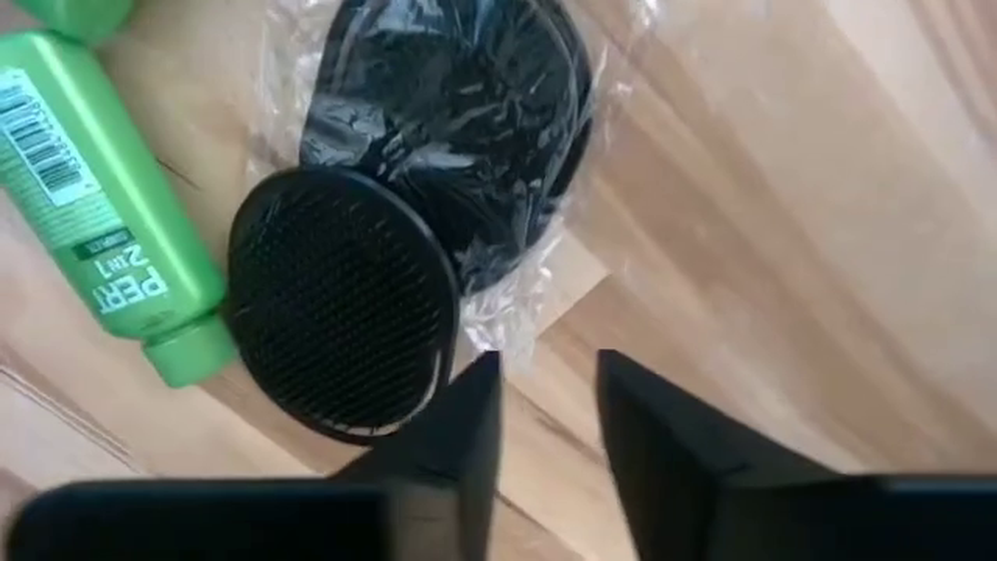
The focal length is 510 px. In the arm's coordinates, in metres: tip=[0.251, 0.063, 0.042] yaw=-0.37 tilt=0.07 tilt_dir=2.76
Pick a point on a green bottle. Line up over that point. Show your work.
Green bottle: pixel (81, 173)
Where the gripper would land: (554, 287)
Offset right in the image ≈ -0.120 m
Offset up in the image ≈ 0.036 m
Image right, in the arm's axes = (cos(yaw), sin(yaw)) = (cos(-0.37), sin(-0.37)) = (0.932, -0.362)
Image up, in the arm's axes = (-sin(yaw), cos(yaw)) = (0.362, 0.932)
Move = offset right · image right + offset up · image up = -0.120 · (0.932, -0.362) + 0.036 · (0.362, 0.932) = (-0.099, 0.077) m
Goal = tip + move = (0.251, 0.063) + (-0.099, 0.077) = (0.152, 0.140) m
Length of the move = √((-0.099)² + 0.077²) = 0.125 m
Lined up already (within 0.02 m)? 0.125 ≥ 0.02, so no
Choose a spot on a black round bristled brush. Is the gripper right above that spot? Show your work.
Black round bristled brush: pixel (340, 271)
Where the gripper would land: (554, 287)
Offset right in the image ≈ -0.060 m
Offset up in the image ≈ 0.008 m
Image right, in the arm's axes = (cos(yaw), sin(yaw)) = (cos(-0.37), sin(-0.37)) = (0.932, -0.362)
Image up, in the arm's axes = (-sin(yaw), cos(yaw)) = (0.362, 0.932)
Move = offset right · image right + offset up · image up = -0.060 · (0.932, -0.362) + 0.008 · (0.362, 0.932) = (-0.053, 0.029) m
Goal = tip + move = (0.251, 0.063) + (-0.053, 0.029) = (0.198, 0.092) m
Length of the move = √((-0.053)² + 0.029²) = 0.060 m
Lined up (within 0.02 m)? 0.060 ≥ 0.02, so no
